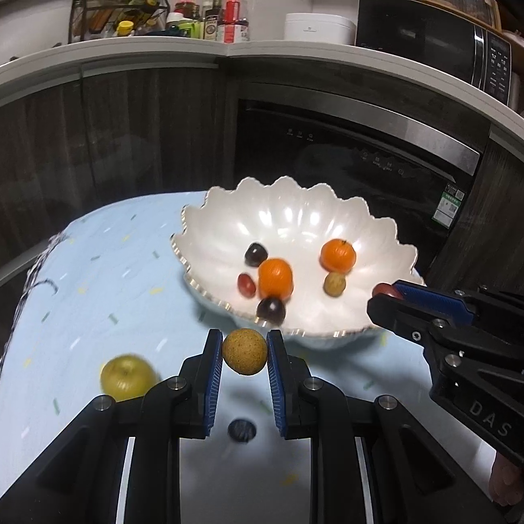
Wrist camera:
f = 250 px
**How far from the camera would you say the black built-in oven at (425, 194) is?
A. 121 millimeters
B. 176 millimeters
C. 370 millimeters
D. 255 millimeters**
C

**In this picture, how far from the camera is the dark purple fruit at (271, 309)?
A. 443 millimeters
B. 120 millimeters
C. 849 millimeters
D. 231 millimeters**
D

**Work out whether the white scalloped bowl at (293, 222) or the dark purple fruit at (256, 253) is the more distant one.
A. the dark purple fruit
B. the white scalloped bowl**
B

